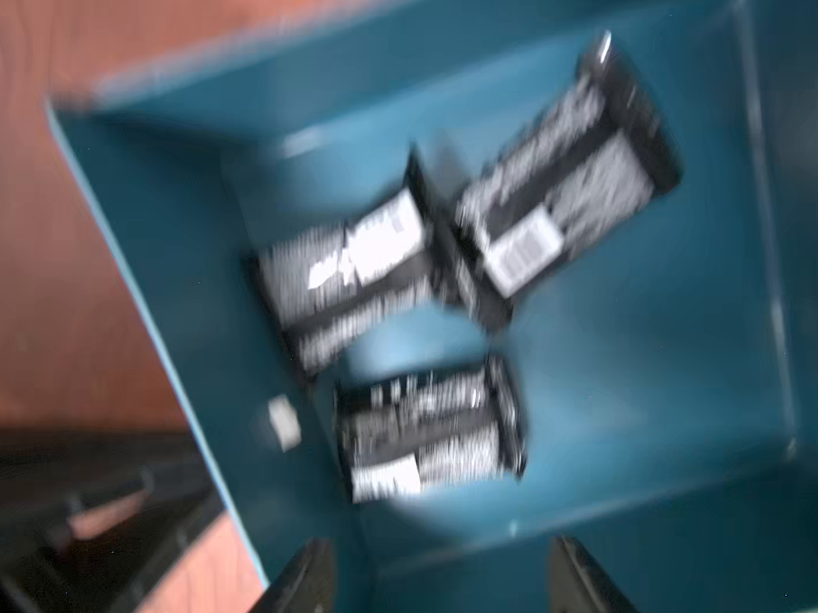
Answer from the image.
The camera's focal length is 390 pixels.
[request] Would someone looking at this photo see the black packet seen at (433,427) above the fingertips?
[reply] yes
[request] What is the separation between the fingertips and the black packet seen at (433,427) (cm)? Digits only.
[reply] 6
